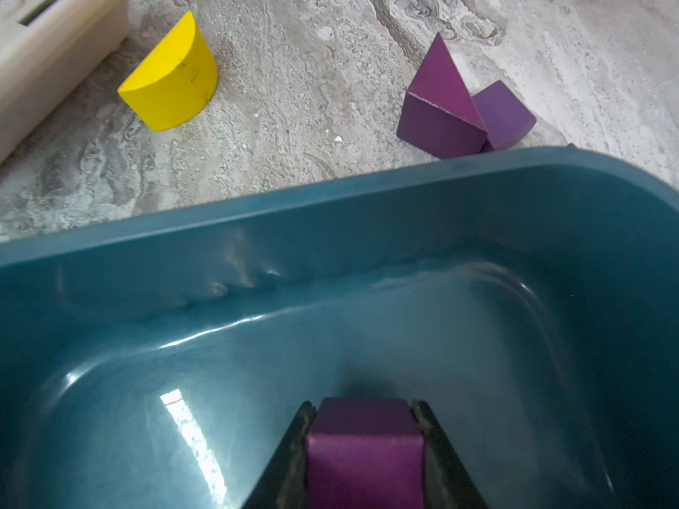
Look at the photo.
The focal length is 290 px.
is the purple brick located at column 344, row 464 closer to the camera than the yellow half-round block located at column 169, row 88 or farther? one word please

closer

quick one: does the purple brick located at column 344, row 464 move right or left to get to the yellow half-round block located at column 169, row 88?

left

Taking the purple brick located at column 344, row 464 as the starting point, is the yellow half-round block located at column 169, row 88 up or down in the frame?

up

